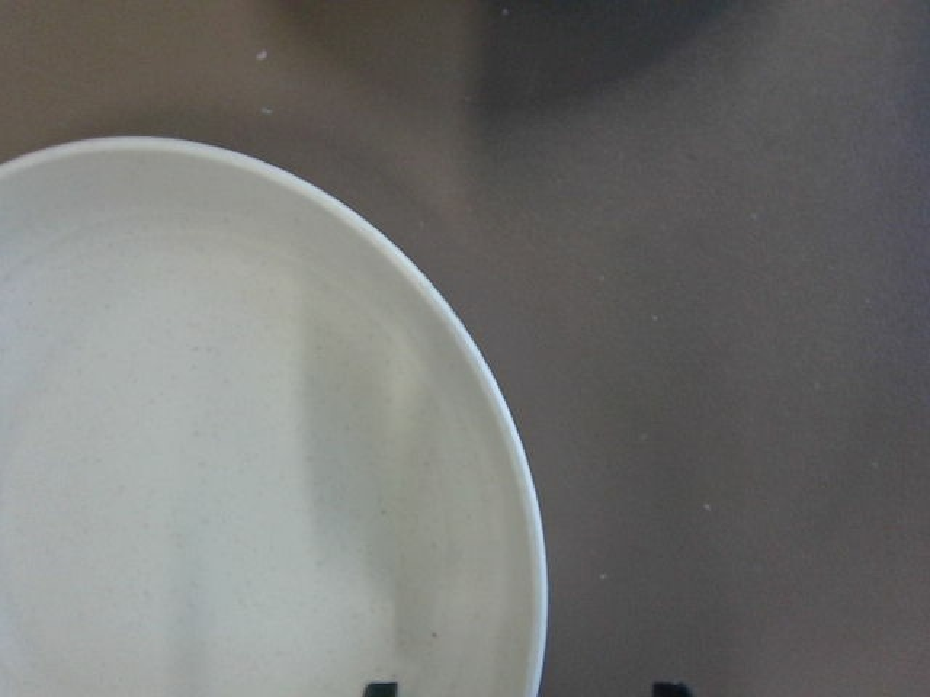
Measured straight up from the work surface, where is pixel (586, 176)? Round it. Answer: around 0.00 m
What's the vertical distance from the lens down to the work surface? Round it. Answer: around 0.17 m
